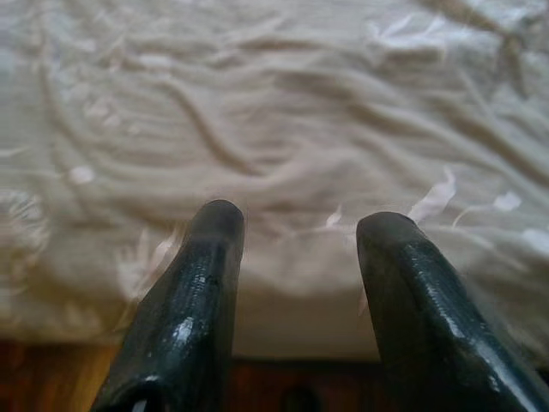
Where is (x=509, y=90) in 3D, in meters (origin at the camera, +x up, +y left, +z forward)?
(0.112, -0.232, 0.337)

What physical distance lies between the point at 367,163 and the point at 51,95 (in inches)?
12.08

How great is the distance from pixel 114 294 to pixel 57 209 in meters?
0.088

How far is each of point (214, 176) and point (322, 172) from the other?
9.4 centimetres

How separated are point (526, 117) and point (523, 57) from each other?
0.071m

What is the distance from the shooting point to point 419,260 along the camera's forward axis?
0.068 meters

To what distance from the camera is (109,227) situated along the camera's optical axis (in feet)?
0.945

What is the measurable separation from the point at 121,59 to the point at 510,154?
38.5 centimetres

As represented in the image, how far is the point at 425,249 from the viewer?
72 millimetres

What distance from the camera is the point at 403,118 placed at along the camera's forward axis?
0.322m

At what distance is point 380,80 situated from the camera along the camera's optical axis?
0.334m

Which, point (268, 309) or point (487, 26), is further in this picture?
point (487, 26)

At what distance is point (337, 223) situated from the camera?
28.7cm

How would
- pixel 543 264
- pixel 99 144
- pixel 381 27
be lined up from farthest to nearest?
pixel 381 27, pixel 99 144, pixel 543 264

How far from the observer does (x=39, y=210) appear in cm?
29.1

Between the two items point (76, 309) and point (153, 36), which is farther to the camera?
point (153, 36)

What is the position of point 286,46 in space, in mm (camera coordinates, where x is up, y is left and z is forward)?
(161, -13, 353)

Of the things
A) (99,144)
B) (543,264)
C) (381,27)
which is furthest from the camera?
(381,27)

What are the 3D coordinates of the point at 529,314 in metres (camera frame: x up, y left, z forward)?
(-0.089, -0.207, 0.277)

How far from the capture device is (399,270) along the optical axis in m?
0.071

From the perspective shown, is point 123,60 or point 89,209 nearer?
point 89,209

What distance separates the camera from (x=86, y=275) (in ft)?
0.925
